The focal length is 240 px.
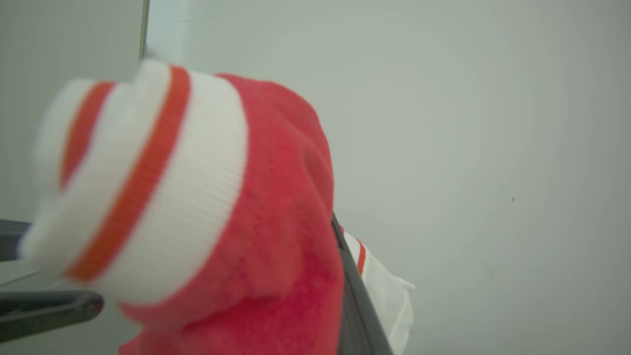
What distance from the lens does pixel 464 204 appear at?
49.7cm

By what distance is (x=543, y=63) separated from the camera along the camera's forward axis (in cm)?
40.0

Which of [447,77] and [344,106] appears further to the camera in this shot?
[344,106]

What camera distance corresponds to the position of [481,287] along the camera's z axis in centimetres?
50.5

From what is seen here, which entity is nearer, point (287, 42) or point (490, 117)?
point (490, 117)

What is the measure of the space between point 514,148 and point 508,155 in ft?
0.050

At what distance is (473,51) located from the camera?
0.442 metres

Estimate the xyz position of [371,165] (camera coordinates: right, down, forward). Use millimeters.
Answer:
(132, -71, 555)

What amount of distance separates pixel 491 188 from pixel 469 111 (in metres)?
0.159

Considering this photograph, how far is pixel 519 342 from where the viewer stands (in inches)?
19.23

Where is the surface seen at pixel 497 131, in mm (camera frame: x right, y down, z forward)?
(350, -125, 450)

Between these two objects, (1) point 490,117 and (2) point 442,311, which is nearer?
(1) point 490,117

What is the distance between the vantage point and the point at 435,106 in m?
0.487

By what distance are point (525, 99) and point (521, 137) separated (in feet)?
0.224

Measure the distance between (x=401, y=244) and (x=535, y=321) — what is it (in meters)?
0.307

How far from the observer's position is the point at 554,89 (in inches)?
15.75

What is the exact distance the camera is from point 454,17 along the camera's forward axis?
1.459ft
